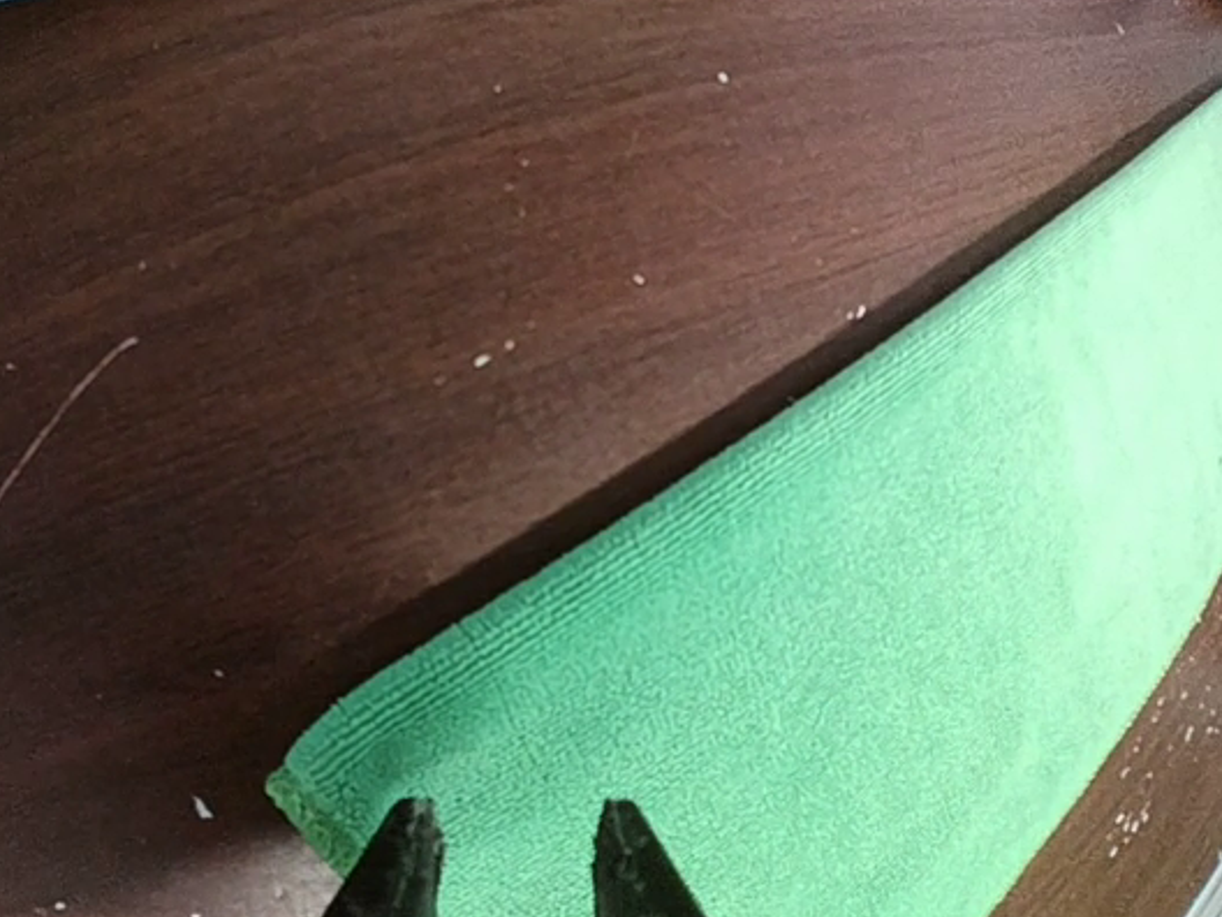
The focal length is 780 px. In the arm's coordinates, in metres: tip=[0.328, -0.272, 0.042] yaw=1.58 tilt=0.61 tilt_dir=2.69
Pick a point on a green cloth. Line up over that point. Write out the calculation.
Green cloth: pixel (852, 658)
Going straight down, the gripper lands at: (464, 776)
Offset right in the image: about 0.081 m
Offset up in the image: about 0.013 m
Image right, in the arm's axes = (cos(yaw), sin(yaw)) = (cos(1.58), sin(1.58)) = (-0.009, 1.000)
Image up, in the arm's axes = (-sin(yaw), cos(yaw)) = (-1.000, -0.009)
Move = offset right * image right + offset up * image up = 0.081 * (-0.009, 1.000) + 0.013 * (-1.000, -0.009) = (-0.014, 0.081) m
New position = tip + move = (0.328, -0.272) + (-0.014, 0.081) = (0.314, -0.191) m
Length of the move = sqrt((-0.014)^2 + 0.081^2) = 0.082 m
Lined up to begin with (within 0.02 m)? 0.082 >= 0.02, so no
